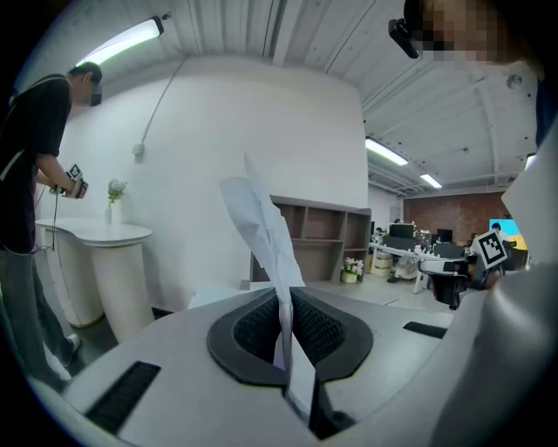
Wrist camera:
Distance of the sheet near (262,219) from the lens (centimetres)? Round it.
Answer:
It's about 11 centimetres away.
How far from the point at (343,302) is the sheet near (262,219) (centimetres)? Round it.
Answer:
Around 9 centimetres.
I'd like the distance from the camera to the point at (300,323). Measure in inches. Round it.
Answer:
3 inches.
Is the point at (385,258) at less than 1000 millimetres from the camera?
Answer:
No
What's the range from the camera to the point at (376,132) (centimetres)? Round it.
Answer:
183 centimetres or so.
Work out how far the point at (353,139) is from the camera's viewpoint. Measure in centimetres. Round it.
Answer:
Maybe 104 centimetres.
